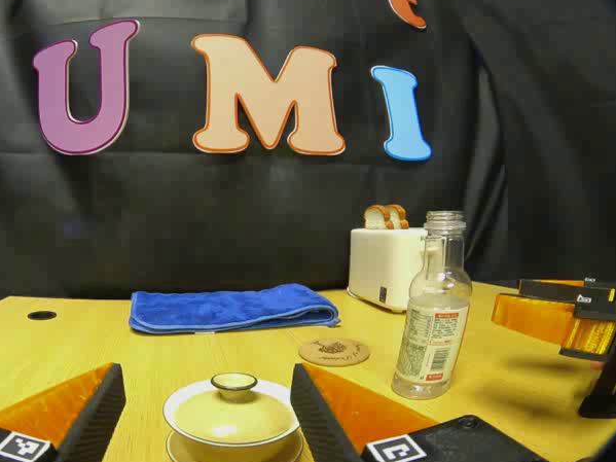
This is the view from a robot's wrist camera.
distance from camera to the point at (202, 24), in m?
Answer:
0.57 m.
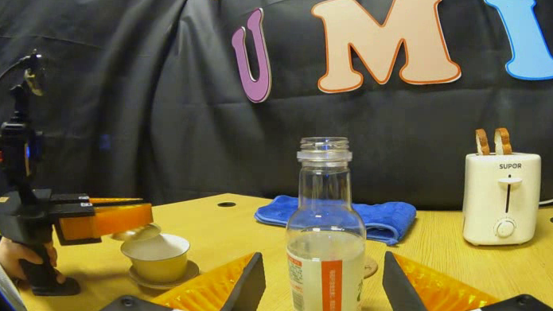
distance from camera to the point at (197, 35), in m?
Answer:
1.08 m.
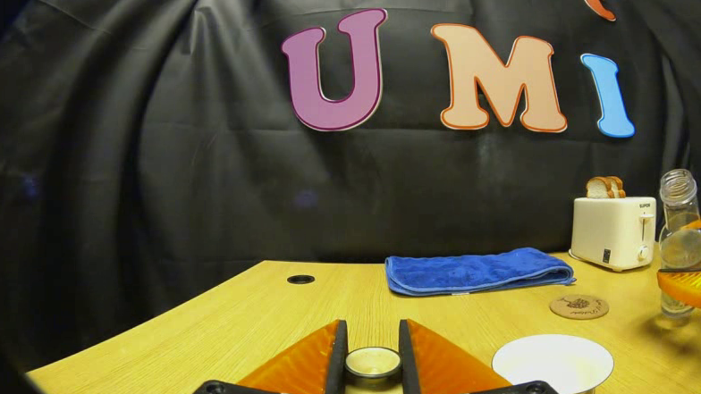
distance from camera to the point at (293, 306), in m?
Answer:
0.38 m.
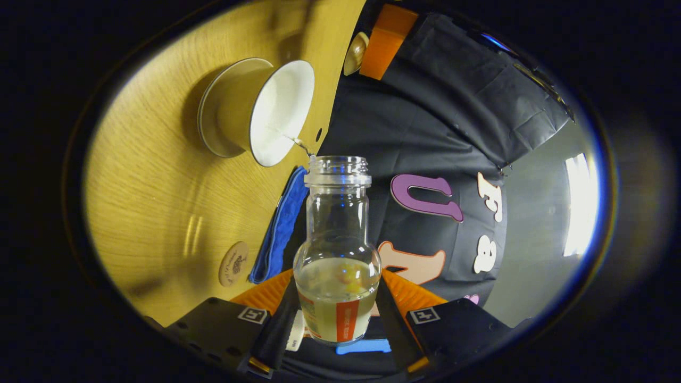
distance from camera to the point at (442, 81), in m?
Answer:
0.63 m.
